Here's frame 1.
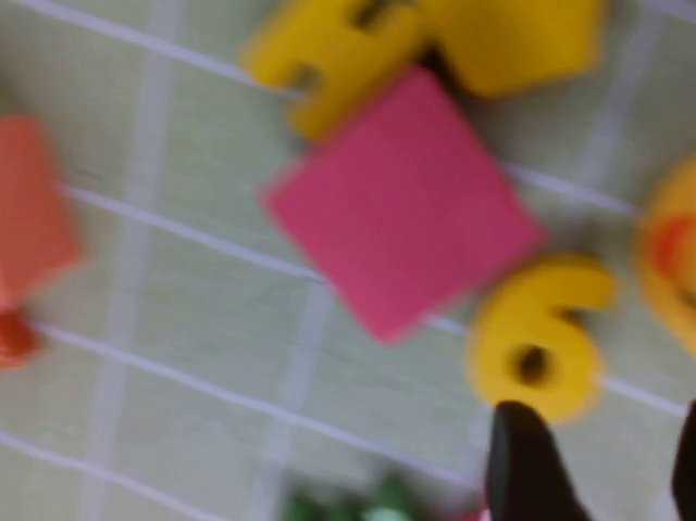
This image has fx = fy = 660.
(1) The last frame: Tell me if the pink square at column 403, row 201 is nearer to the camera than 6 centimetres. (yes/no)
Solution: No
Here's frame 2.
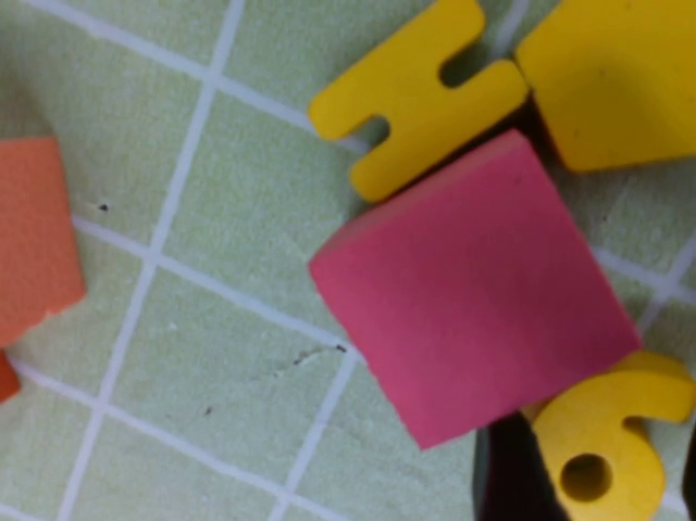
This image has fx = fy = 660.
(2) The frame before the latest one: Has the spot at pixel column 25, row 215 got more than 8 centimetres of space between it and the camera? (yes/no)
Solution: Yes
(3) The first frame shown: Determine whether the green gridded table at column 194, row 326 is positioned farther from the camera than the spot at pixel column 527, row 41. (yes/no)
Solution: Yes
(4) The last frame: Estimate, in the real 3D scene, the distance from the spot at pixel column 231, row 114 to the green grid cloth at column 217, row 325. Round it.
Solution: 5 centimetres
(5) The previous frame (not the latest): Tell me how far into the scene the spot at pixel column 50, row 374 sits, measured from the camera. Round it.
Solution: 20 centimetres
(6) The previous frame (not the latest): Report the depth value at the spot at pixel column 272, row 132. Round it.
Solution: 17 centimetres
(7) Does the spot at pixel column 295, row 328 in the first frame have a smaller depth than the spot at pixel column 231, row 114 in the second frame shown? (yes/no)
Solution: No
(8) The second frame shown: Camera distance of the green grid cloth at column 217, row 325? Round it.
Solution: 16 centimetres
